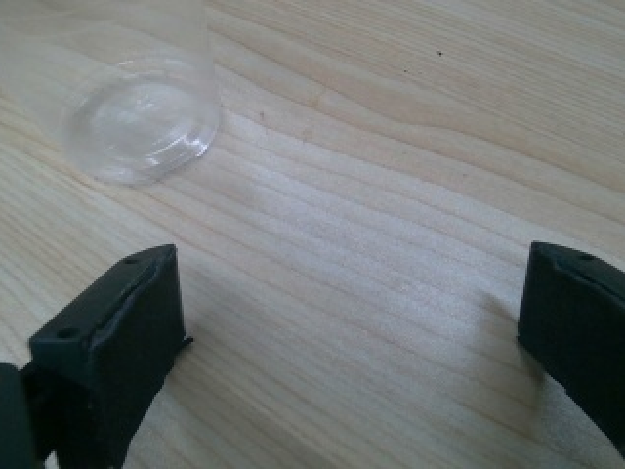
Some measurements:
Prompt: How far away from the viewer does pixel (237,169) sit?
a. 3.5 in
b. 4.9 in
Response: b

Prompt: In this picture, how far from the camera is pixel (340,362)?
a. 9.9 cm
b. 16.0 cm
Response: a

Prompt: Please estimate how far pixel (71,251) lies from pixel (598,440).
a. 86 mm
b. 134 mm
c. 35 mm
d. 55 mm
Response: b

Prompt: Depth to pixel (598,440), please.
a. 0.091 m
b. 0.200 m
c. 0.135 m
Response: a

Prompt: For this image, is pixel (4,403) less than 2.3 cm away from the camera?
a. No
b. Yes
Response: a

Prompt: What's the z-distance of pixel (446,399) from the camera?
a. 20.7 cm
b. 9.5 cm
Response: b

